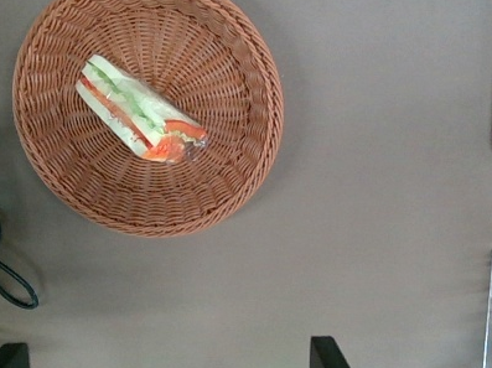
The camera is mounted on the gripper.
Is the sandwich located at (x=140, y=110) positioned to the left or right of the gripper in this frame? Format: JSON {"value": "left"}
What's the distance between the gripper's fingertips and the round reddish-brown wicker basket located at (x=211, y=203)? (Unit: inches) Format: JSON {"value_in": 16.2}
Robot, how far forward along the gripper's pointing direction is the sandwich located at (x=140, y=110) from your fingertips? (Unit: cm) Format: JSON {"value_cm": 34.0}
